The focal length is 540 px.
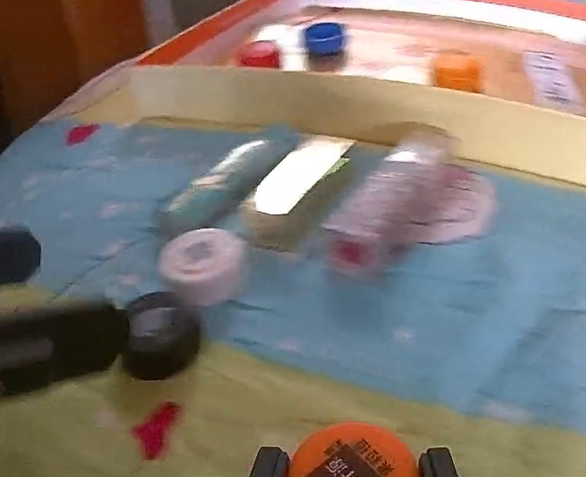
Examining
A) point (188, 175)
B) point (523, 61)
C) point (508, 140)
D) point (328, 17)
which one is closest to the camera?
point (508, 140)

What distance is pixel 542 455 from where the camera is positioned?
12.6cm

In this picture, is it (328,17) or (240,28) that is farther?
(328,17)

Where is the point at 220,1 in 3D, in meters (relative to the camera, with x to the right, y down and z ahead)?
(-0.320, -0.999, 2.107)

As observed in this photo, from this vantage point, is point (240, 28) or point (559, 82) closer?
point (559, 82)

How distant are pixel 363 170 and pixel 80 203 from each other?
0.134 m

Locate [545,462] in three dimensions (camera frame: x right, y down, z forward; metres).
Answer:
(0.067, 0.059, 0.124)

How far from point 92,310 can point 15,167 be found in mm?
222

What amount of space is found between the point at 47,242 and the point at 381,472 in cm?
18.5

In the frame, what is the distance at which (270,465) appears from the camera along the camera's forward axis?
10.8 cm

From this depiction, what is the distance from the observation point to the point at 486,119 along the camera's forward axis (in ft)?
0.739

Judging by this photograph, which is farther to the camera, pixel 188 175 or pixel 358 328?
pixel 188 175

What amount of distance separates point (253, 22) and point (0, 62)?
0.192 metres

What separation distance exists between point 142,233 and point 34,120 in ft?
0.641

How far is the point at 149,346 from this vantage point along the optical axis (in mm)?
161

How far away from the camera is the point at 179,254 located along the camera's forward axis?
19.3 centimetres

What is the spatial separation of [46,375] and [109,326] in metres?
0.020

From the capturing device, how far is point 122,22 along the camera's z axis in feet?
1.284

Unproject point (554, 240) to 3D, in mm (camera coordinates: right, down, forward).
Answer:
(100, -2, 192)

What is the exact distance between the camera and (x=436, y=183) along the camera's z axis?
216mm

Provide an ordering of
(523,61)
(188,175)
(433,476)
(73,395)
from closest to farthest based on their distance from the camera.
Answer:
1. (433,476)
2. (73,395)
3. (188,175)
4. (523,61)

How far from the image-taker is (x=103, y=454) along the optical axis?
14.4 centimetres

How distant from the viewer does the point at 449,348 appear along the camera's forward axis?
159mm
